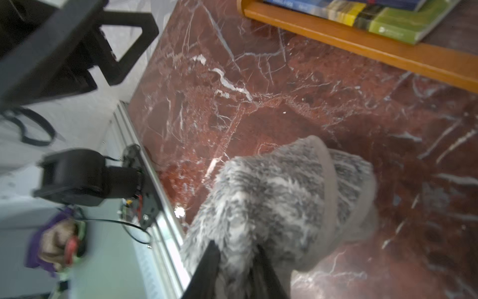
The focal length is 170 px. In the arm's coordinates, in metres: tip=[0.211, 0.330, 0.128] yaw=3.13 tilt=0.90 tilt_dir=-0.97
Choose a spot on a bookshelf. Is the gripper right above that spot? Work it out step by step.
Bookshelf: pixel (429, 59)
Spot straight below the gripper: (296, 221)
Offset right in the picture ≈ 0.117 m
Offset up in the picture ≈ 0.122 m
Picture right, in the arm's axes = (cos(yaw), sin(yaw)) = (cos(3.13), sin(3.13)) = (-1.000, 0.012)
Picture up, in the arm's axes = (-sin(yaw), cos(yaw)) = (-0.012, -1.000)
Move = offset right * picture right + offset up * picture up = 0.117 * (-1.000, 0.012) + 0.122 * (-0.012, -1.000) = (-0.118, -0.121) m
Goal = tip + move = (0.211, 0.330) + (-0.118, -0.121) = (0.093, 0.209) m
Length of the move = sqrt((-0.118)^2 + (-0.121)^2) = 0.169 m
Lined up (within 0.02 m)? 0.169 >= 0.02, so no
